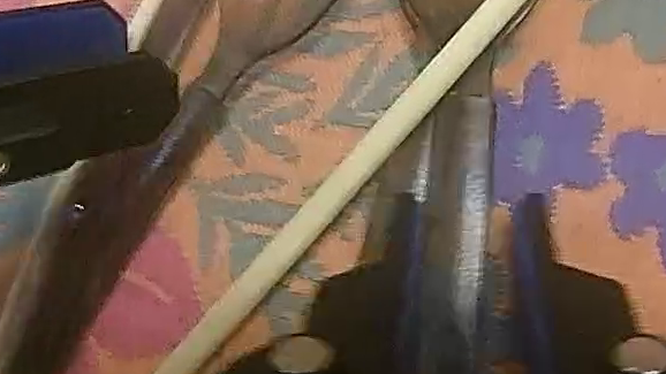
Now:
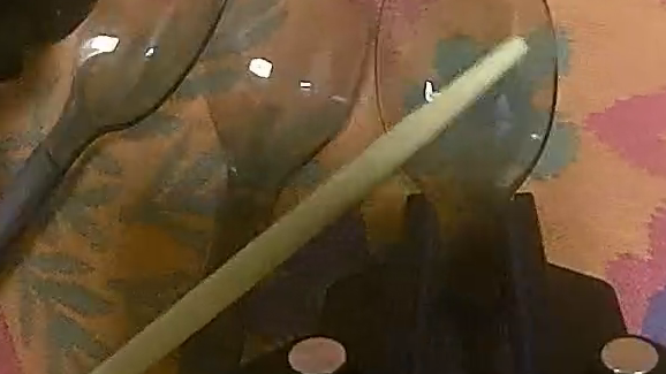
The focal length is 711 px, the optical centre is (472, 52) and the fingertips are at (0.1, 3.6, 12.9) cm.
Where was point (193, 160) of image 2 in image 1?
[387, 63]
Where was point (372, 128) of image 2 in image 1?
[550, 9]
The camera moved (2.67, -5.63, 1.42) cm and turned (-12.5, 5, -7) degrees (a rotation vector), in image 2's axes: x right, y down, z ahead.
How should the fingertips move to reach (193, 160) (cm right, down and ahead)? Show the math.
Match in image 1: (387, 63)
Lens distortion: significant, but it mostly cancels in the depth
Corrected for the turn = (387, 63) rotated by (12.5, -5, 7) degrees = (329, -110)
Parallax in y = -110 − 160 = -270 px
Pixels from centre = -110 − 52 = -162 px
Depth = (focal length × move down − pixels from centre × move ahead) ÷ parallax = (711 × (-5.63) − (-162) × 1.42) ÷ (-270) = (-4002.93 − (-230.04)) ÷ (-270) = -3772.89 ÷ (-270) = 14.0 cm
Right of the camera ≈ -5.9 cm
Down from the camera ≈ 2.3 cm
From the fingertips = (right, down, depth) − fingertips = (-5.9, 2.3, 14.0) − (0.1, 3.6, 12.9) = (-6.0, -1.3, 1.1) cm
Is that point where the fingertips would close? no
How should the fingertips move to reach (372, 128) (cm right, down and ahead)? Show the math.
Match in image 1: (550, 9)
Lens distortion: small
Corrected for the turn = (550, 9) rotated by (12.5, -5, 7) degrees = (504, -144)
Parallax in y = -144 − 128 = -272 px
Pixels from centre = -144 − 52 = -196 px
Depth = (focal length × move down − pixels from centre × move ahead) ÷ parallax = (711 × (-5.63) − (-196) × 1.42) ÷ (-272) = (-4002.93 − (-278.32)) ÷ (-272) = -3724.61 ÷ (-272) = 13.7 cm
Right of the camera = (x − centre x) × depth ÷ focal length = (372 − 472) × 13.7 ÷ 711 = -1.9 cm
Down from the camera = (y − centre y) × depth ÷ focal length = (128 − 52) × 13.7 ÷ 711 = 1.5 cm
From the fingertips = (right, down, depth) − fingertips = (-1.9, 1.5, 13.7) − (0.1, 3.6, 12.9) = (-2.0, -2.1, 0.8) cm
Is that point where the fingertips would close? no
